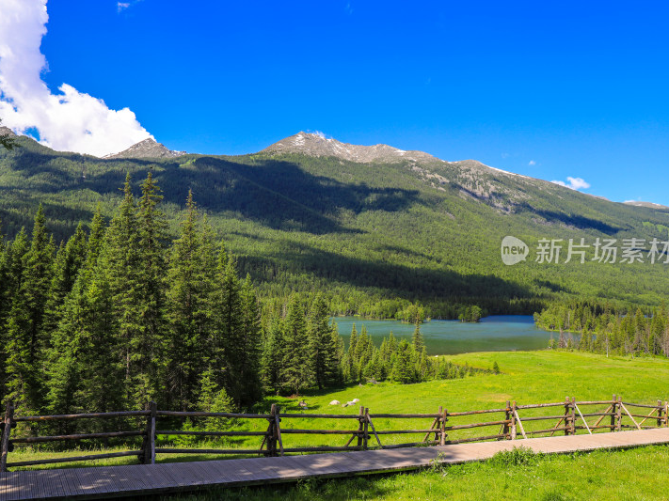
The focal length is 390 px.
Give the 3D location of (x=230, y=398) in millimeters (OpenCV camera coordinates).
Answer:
(-9481, 13418, 35047)

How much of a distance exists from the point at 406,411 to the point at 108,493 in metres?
37.8

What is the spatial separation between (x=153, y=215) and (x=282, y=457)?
24944mm

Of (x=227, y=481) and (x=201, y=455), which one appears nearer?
(x=227, y=481)

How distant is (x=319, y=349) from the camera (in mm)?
71039

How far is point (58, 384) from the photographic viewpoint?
94.0 feet

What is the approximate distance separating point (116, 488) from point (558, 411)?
1573 inches

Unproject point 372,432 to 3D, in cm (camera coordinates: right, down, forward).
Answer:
(156, 762, 1613)

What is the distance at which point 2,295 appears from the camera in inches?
1531

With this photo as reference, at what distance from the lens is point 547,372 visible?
55.6 meters

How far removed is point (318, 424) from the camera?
41918 mm

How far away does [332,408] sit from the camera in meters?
51.5

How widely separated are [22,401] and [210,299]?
16.4 meters

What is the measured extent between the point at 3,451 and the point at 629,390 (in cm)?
5088

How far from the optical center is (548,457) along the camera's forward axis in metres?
14.4

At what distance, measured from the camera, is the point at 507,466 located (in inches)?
507

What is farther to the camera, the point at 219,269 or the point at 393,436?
the point at 219,269

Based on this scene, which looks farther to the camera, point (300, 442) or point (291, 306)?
point (291, 306)

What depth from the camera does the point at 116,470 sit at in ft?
34.6

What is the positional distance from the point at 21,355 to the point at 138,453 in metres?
31.5

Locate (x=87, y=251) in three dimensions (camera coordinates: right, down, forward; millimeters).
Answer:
(-28376, 139, 44419)

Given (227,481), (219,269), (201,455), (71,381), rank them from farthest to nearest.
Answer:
(219,269), (71,381), (201,455), (227,481)

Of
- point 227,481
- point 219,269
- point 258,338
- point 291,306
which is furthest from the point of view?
point 291,306
